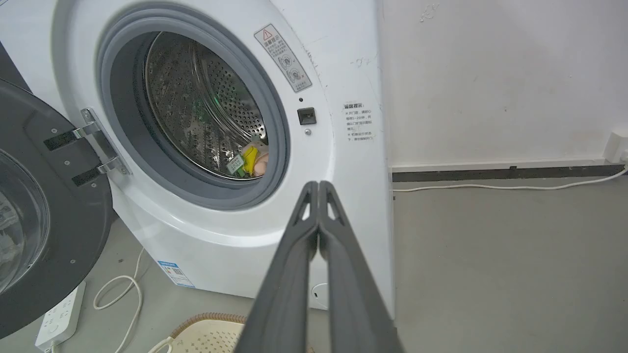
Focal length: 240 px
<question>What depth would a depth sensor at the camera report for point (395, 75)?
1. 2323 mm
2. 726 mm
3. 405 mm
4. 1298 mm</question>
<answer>2. 726 mm</answer>
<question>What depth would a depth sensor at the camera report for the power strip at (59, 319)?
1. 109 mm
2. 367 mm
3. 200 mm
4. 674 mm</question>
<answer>4. 674 mm</answer>
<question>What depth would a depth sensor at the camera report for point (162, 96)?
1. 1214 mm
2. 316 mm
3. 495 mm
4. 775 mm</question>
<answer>3. 495 mm</answer>
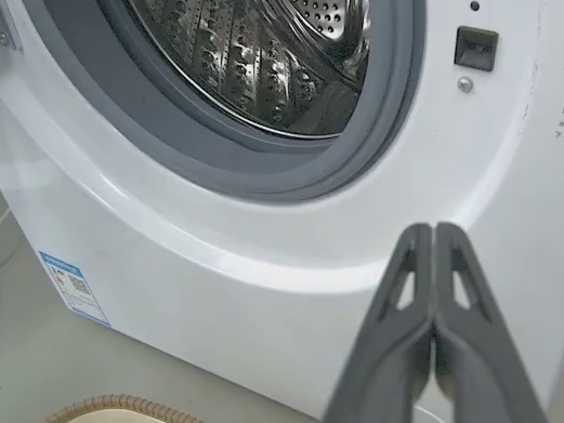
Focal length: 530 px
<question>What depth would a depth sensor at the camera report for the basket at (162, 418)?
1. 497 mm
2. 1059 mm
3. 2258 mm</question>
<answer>1. 497 mm</answer>
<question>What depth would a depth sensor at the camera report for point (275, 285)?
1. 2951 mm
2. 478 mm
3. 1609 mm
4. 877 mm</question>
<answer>2. 478 mm</answer>
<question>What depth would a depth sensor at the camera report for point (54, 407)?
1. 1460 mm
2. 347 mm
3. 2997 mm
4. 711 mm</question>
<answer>4. 711 mm</answer>
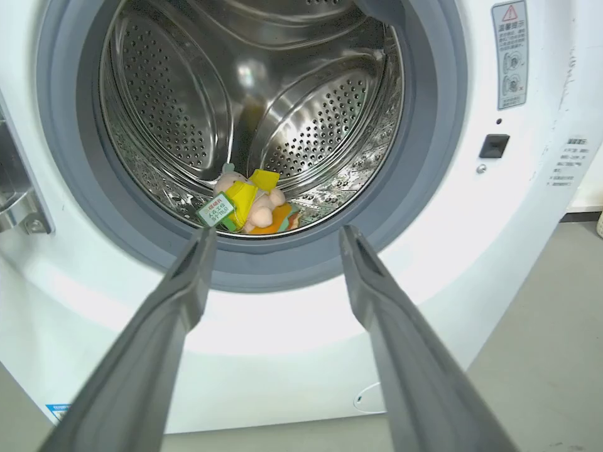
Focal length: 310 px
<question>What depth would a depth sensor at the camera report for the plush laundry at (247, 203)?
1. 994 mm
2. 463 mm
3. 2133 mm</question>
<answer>2. 463 mm</answer>
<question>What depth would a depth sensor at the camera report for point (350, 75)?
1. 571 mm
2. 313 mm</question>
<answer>1. 571 mm</answer>
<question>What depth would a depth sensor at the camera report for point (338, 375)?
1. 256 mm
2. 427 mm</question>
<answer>2. 427 mm</answer>
